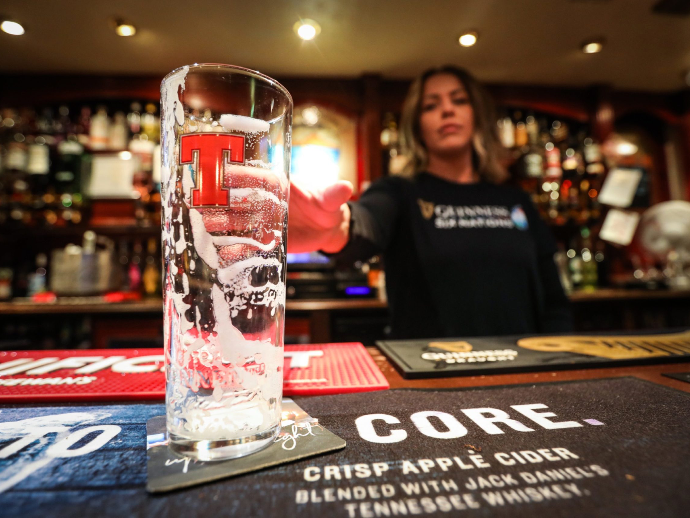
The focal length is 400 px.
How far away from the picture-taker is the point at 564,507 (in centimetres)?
20

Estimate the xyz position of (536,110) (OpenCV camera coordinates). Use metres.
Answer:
(1.37, -1.06, 2.78)

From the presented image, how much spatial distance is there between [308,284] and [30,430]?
1.93m

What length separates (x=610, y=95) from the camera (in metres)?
2.80

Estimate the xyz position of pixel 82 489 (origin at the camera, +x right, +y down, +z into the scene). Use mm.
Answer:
(-149, 131, 230)

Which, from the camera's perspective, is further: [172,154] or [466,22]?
[466,22]

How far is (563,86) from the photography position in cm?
276

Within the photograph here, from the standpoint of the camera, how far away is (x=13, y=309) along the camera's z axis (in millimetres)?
1996

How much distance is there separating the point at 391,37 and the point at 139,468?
7.88 feet

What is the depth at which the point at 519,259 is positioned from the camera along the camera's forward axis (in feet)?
3.98

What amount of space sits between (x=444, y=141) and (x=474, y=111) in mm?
211

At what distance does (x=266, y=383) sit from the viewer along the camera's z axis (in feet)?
0.94

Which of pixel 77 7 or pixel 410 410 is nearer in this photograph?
pixel 410 410

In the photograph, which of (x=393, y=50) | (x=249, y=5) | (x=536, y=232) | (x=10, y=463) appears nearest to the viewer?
(x=10, y=463)

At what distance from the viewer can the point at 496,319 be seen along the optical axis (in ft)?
3.82

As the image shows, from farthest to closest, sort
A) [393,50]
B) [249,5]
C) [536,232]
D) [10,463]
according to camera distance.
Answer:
1. [393,50]
2. [249,5]
3. [536,232]
4. [10,463]

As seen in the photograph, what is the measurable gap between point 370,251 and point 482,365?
551mm

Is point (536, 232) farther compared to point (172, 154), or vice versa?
point (536, 232)

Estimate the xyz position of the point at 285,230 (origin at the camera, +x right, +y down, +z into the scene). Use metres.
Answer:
(-0.05, -0.02, 0.33)

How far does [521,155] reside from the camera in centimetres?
266

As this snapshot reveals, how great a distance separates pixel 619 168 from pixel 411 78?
1.57 metres

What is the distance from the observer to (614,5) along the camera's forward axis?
1985 mm

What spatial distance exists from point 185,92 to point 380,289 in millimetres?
2107
